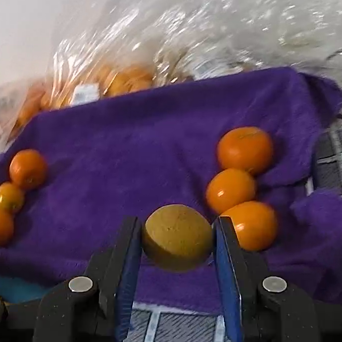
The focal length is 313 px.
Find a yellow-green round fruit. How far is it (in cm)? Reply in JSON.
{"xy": [176, 242], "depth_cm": 10.5}
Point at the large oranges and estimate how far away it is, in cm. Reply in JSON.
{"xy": [252, 224], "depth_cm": 17.5}
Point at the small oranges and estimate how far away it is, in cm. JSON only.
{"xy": [9, 198], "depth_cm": 28.6}
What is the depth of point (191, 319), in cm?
16.9
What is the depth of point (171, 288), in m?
0.165
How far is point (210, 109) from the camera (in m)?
0.311
